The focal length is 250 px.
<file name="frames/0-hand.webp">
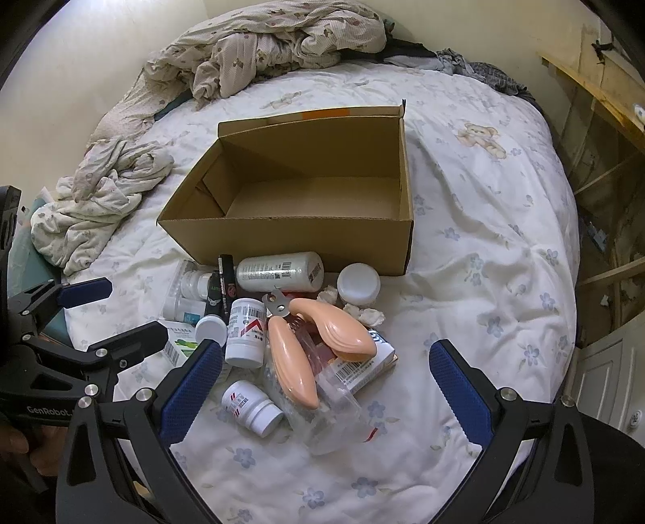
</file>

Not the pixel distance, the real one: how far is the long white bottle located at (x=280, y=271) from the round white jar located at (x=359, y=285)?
Roughly 72mm in a straight line.
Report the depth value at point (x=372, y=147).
Roughly 305mm from the viewpoint.
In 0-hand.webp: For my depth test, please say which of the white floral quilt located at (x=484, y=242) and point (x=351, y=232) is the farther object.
The white floral quilt located at (x=484, y=242) is further away.
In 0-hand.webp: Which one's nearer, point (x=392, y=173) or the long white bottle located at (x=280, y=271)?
The long white bottle located at (x=280, y=271) sits closer.
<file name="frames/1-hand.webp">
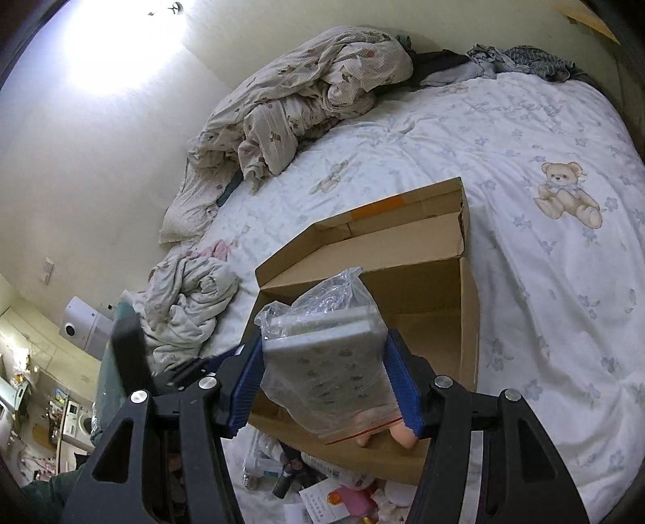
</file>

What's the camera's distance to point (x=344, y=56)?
About 589mm from the camera.
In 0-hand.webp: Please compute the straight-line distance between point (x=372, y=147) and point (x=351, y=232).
They're about 177mm apart.
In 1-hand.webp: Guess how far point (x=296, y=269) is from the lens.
That's 381mm.
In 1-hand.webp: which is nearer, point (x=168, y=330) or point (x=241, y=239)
Point (x=168, y=330) is closer.
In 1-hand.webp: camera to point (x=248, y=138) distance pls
About 978mm.
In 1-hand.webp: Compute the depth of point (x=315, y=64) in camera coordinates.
It's about 684mm away.
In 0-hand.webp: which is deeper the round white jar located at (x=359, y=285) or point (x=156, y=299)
That would be point (x=156, y=299).
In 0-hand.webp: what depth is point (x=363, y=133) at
288mm from the camera.
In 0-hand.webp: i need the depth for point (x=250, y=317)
That's 208mm.
